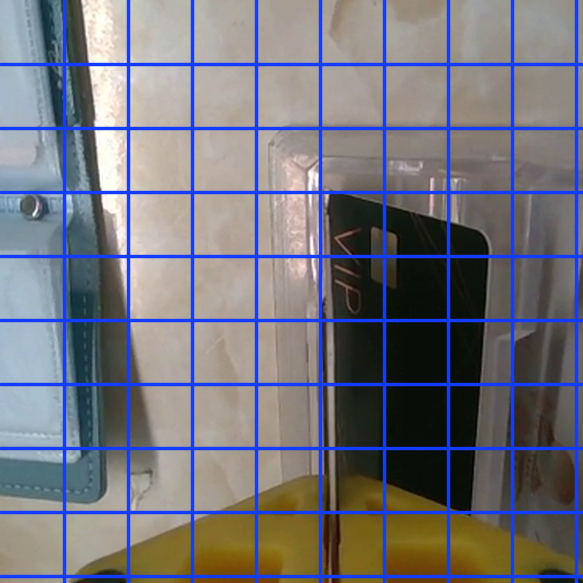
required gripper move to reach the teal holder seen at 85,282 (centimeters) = left: 6.4; up: 0.2; forward: 7.3
